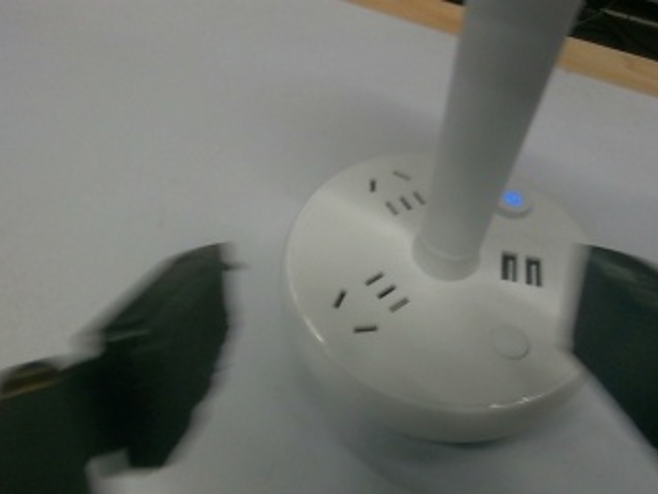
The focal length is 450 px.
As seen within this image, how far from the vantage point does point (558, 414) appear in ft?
0.500

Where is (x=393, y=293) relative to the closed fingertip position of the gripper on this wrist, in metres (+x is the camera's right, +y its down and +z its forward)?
(0.006, 0.009, 0.038)

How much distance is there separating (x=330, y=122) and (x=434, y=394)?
174mm

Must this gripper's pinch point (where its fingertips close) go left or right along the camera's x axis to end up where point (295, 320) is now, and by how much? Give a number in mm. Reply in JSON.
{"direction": "left", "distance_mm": 26}

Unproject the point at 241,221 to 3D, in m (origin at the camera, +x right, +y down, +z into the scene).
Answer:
(-0.040, -0.012, 0.209)

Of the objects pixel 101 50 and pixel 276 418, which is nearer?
pixel 276 418

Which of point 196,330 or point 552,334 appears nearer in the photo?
point 196,330

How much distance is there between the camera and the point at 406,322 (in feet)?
0.467

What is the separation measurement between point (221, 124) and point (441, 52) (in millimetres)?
163

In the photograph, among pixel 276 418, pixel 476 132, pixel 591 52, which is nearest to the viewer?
pixel 476 132

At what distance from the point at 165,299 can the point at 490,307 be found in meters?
0.108

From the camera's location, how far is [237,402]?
0.515ft

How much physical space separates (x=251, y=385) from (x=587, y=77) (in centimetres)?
29.1

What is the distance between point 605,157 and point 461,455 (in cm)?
18.8

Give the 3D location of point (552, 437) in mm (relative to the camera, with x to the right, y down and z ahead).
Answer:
(76, 65, 148)

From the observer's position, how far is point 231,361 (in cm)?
16.6

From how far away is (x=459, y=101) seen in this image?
0.107 metres

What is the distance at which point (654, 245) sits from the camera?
0.201 meters

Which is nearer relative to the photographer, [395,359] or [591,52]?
[395,359]

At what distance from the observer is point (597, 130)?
25.4cm

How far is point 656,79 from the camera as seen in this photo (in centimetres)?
31.8

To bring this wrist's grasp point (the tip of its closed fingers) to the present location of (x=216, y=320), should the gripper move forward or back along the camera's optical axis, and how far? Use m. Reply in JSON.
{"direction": "back", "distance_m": 0.030}

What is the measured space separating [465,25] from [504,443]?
0.129m

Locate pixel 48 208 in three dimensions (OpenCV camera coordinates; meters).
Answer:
(-0.129, -0.018, 0.213)

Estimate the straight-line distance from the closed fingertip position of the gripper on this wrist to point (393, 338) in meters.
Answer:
0.036

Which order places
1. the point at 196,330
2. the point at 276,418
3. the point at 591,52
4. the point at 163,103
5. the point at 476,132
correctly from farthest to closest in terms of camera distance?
the point at 591,52
the point at 163,103
the point at 276,418
the point at 476,132
the point at 196,330

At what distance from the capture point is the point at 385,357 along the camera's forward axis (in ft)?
0.445
